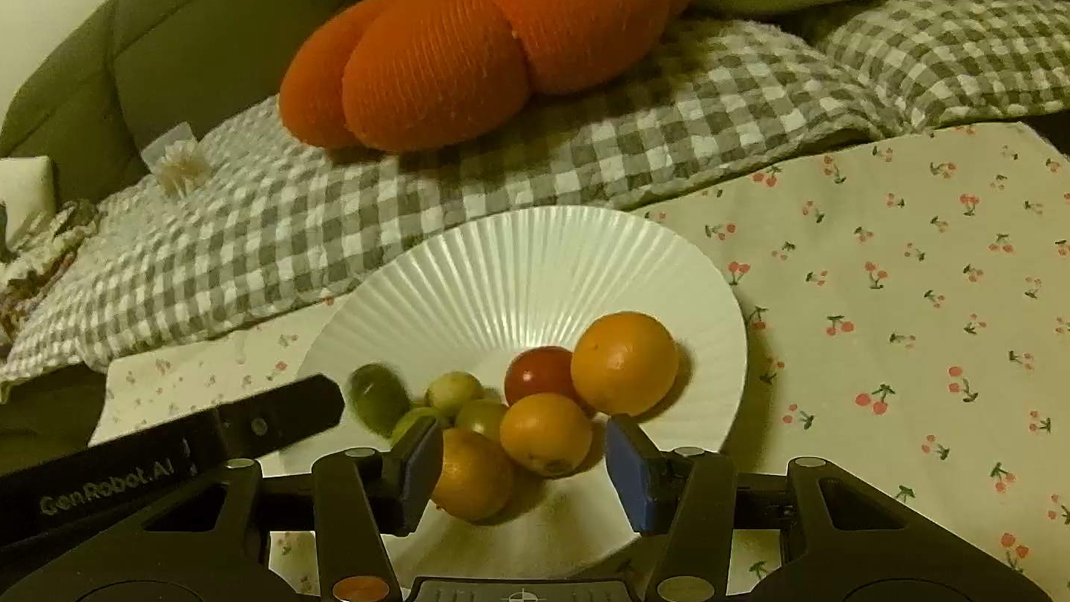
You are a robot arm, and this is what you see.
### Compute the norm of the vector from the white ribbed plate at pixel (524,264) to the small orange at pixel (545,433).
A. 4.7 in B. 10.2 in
A. 4.7 in

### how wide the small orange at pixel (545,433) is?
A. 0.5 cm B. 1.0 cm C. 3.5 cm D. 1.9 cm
C. 3.5 cm

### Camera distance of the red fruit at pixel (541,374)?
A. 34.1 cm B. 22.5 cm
B. 22.5 cm

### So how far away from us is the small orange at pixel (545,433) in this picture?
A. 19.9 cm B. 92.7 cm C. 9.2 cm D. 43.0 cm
A. 19.9 cm

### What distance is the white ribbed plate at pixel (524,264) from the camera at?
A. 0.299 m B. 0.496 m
A. 0.299 m

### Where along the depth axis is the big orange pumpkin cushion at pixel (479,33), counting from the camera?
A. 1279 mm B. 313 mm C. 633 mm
B. 313 mm

